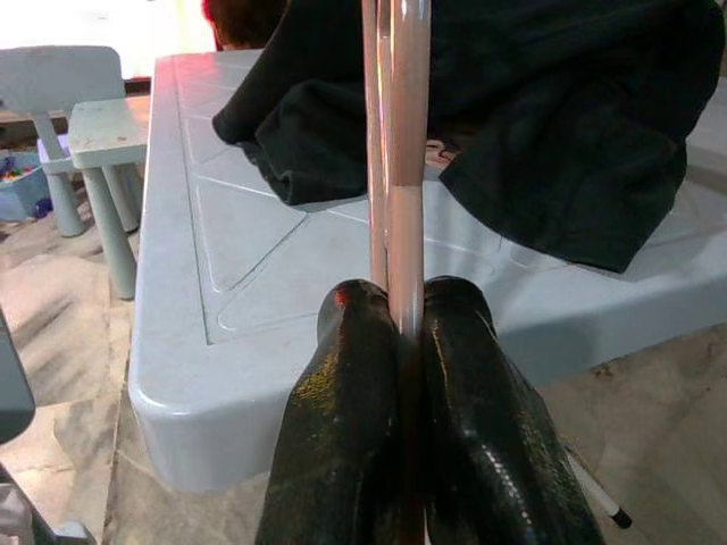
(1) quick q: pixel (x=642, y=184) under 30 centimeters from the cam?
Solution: yes
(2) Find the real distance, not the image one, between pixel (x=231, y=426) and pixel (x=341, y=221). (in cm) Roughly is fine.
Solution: roughly 12 centimeters
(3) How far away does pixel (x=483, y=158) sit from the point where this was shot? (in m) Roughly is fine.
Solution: roughly 0.25 meters
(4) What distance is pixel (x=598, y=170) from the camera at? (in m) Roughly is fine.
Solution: roughly 0.23 meters
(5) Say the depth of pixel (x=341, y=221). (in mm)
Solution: roughly 240 millimeters
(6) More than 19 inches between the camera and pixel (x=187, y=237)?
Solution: no
